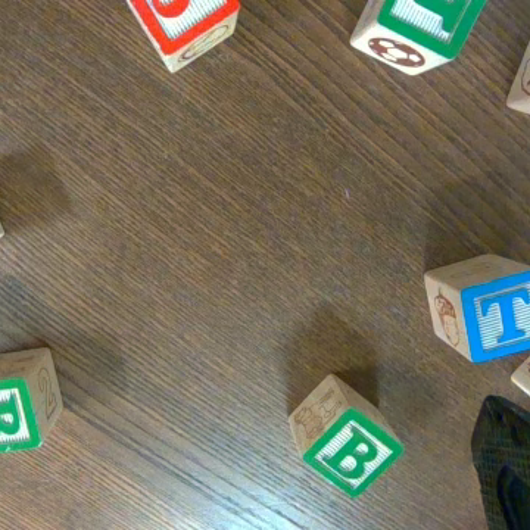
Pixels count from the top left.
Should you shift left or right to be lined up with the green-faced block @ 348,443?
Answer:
Right, I think.
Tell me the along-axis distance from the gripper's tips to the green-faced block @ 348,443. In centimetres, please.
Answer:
It's 6.6 centimetres.
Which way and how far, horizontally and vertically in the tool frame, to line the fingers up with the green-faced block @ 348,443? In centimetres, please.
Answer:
Move the gripper 5.5 centimetres to the right and 7.2 centimetres down.
